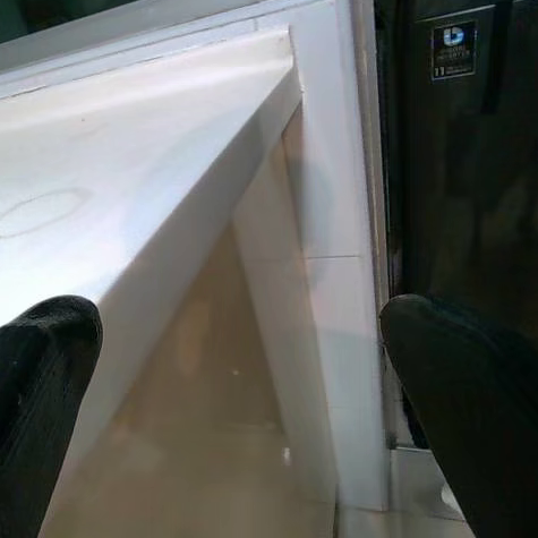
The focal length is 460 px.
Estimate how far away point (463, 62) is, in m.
0.554
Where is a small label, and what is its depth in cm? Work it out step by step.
Pixel: (453, 40)
Endpoints: (454, 24), (454, 76)
Size in pixels = 76 - 24 = 52 px
Physical size ~ 5.8 cm
Depth = focal length * physical size / size in pixels = 460 * 5.8 / 52 = 51.3 cm
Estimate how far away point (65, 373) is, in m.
0.083
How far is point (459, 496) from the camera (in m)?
0.080
